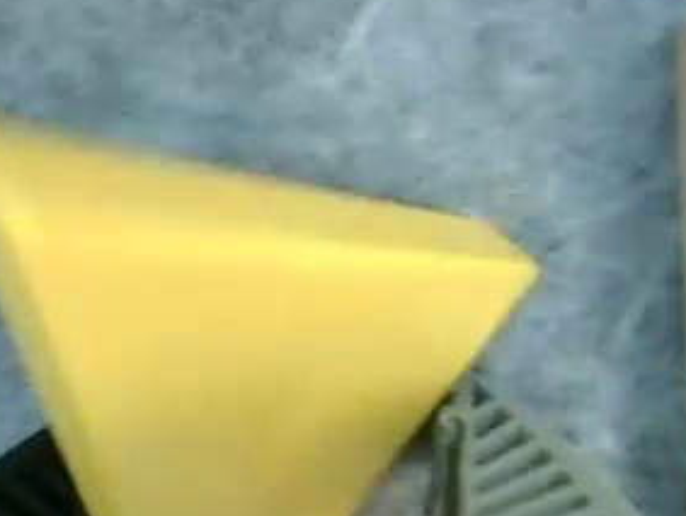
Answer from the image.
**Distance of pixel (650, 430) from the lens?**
12.8 centimetres

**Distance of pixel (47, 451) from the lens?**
11.1 centimetres

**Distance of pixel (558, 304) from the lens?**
11.9 centimetres

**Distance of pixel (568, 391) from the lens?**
12.4 centimetres

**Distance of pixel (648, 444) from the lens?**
12.9 centimetres

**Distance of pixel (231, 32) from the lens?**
10.3 centimetres

